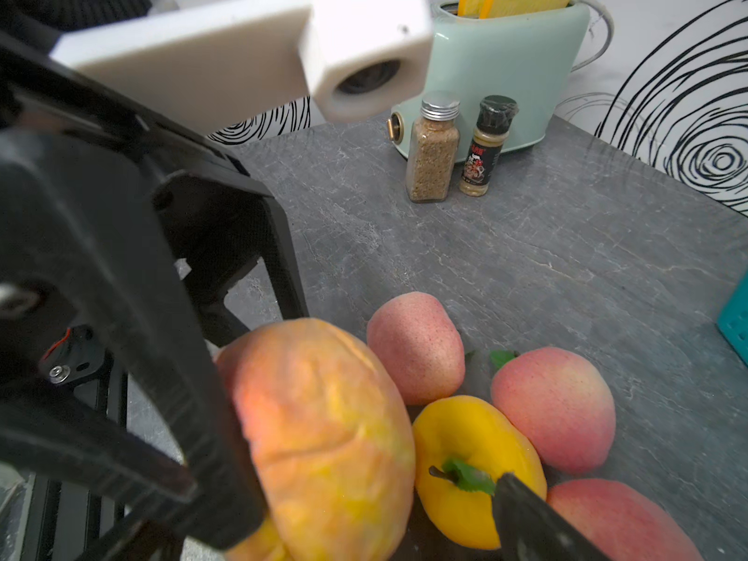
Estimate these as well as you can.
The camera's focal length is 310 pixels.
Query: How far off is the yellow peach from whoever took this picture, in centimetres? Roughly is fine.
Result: Around 18 cm.
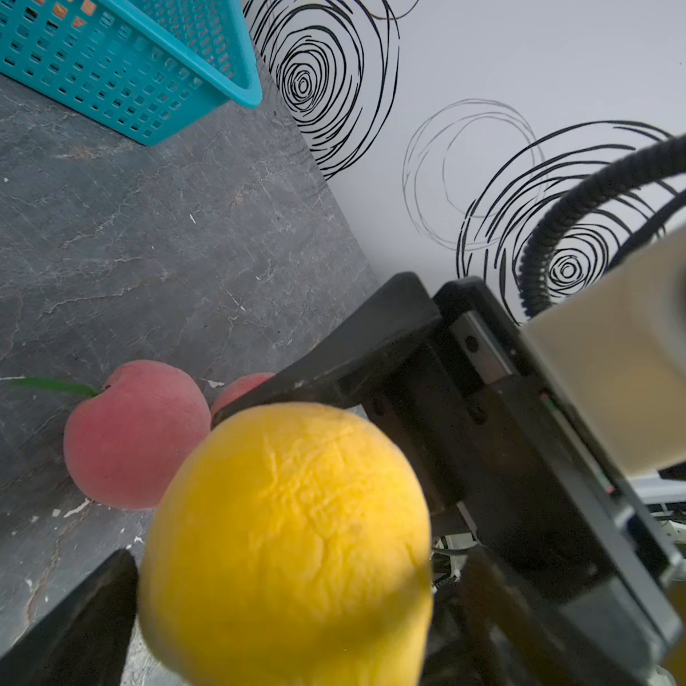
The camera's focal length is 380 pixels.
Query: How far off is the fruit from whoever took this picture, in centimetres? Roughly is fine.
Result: Around 7 cm.
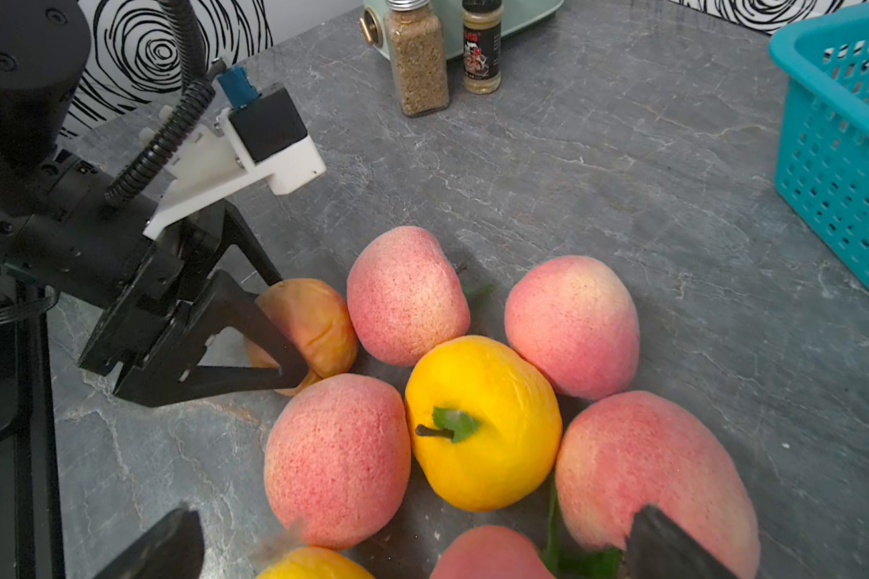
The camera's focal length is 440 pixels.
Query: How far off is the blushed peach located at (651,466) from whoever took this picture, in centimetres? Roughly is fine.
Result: Around 18 cm.
